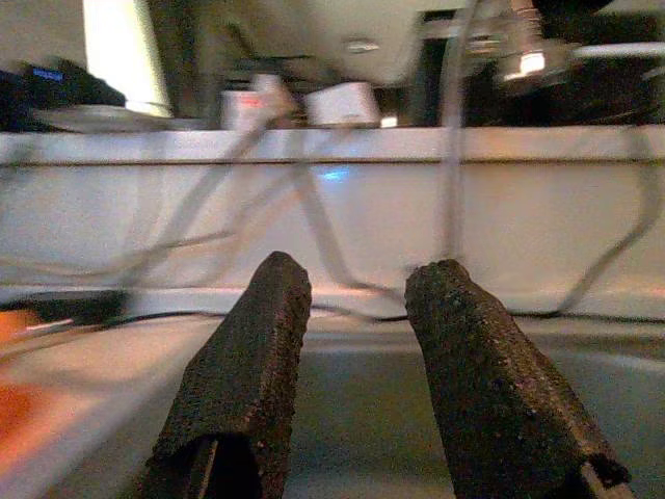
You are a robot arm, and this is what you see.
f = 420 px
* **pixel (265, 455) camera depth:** 2.4 in
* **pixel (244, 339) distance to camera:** 2.8 in
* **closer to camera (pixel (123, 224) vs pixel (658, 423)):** pixel (658, 423)
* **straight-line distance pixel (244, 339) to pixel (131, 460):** 9.5 in
